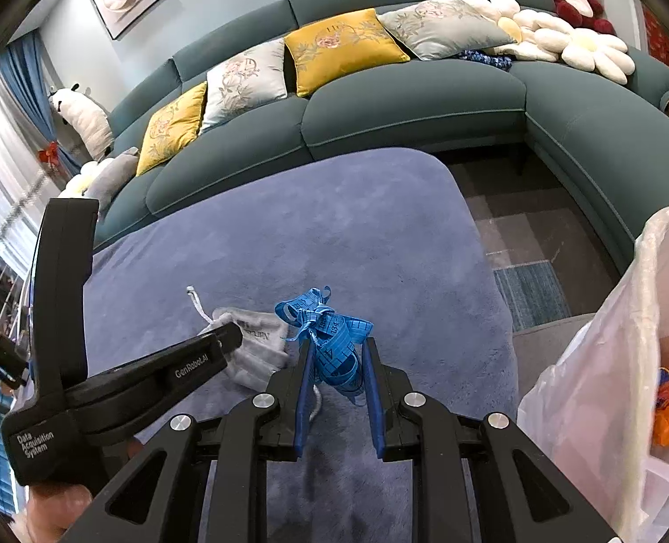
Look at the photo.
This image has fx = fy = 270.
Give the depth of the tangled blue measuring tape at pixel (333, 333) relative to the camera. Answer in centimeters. about 12.9 centimeters
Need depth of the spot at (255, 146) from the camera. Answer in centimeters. about 76.2 centimeters
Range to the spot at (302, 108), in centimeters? about 78.3 centimeters
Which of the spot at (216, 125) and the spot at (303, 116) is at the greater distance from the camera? the spot at (216, 125)
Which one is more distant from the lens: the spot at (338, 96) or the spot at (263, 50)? the spot at (263, 50)
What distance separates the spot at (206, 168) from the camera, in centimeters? about 81.0 centimeters
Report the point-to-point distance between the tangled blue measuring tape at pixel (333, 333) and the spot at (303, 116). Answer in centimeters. about 79.5 centimeters
